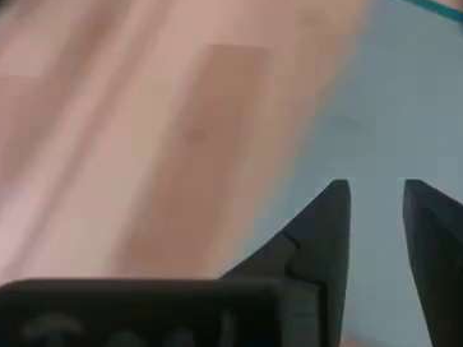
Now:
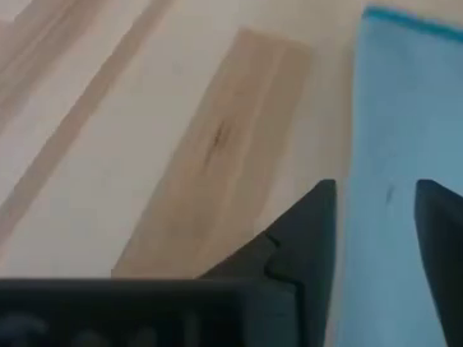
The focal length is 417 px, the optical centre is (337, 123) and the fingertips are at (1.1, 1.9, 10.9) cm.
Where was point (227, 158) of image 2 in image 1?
[197, 153]
